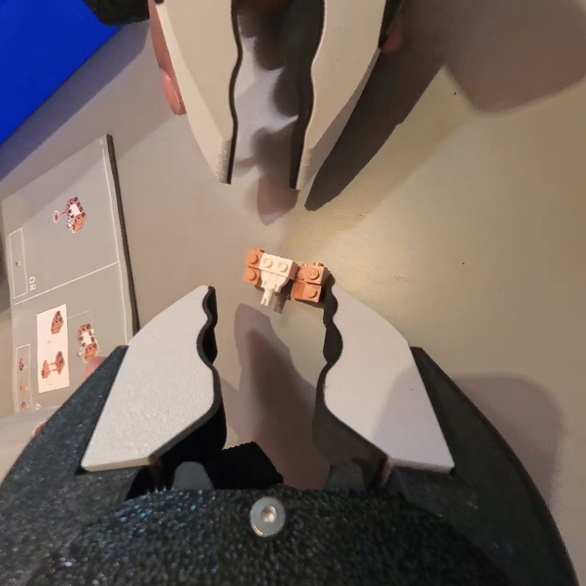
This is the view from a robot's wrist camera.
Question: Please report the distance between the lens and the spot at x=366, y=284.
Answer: 14.4 centimetres

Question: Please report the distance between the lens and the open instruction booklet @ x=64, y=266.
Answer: 20.9 centimetres

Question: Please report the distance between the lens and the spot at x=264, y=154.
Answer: 17.0 centimetres

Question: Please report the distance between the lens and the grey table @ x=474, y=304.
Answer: 12.9 centimetres

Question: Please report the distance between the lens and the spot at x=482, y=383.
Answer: 12.4 centimetres

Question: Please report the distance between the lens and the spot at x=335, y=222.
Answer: 15.3 centimetres

